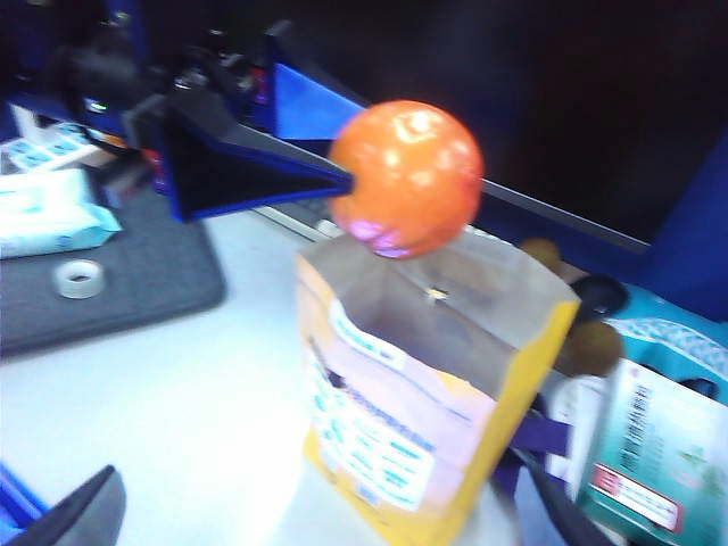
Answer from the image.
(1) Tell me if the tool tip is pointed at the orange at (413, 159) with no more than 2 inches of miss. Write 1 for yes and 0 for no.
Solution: 1
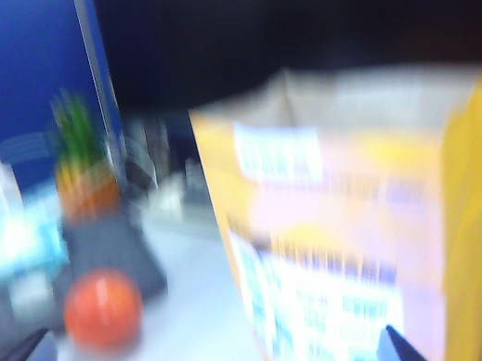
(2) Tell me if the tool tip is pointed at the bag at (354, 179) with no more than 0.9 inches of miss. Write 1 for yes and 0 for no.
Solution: 0
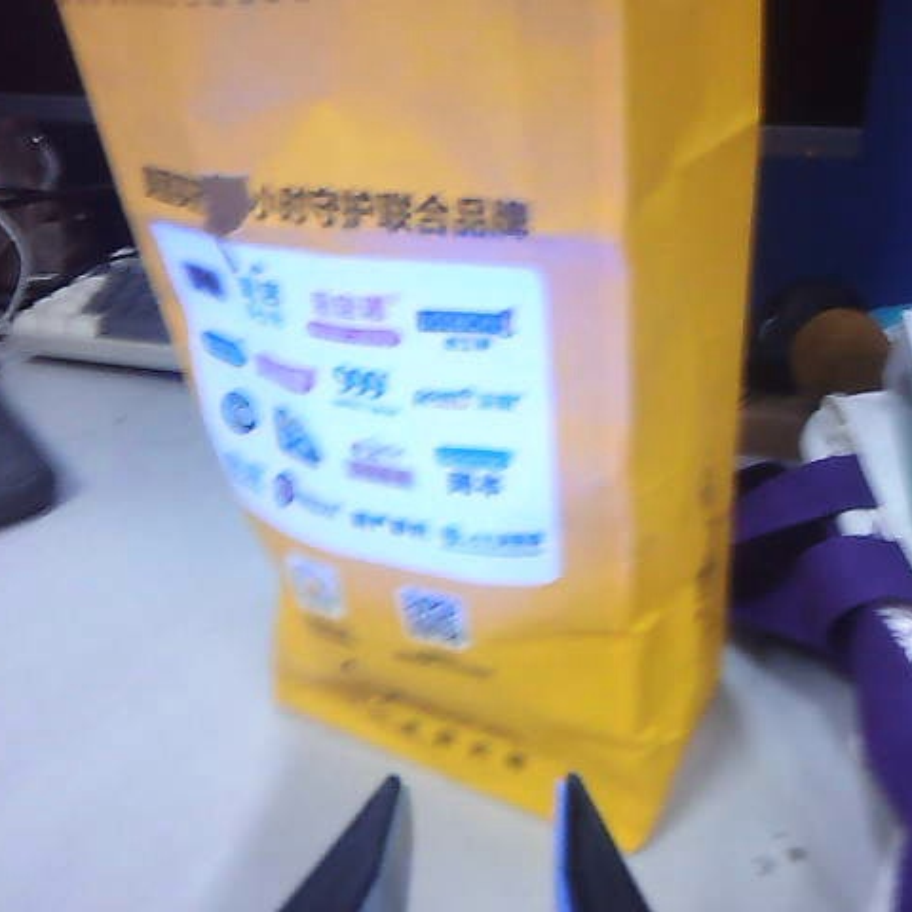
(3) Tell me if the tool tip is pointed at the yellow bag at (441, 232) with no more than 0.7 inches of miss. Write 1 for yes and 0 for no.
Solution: 0
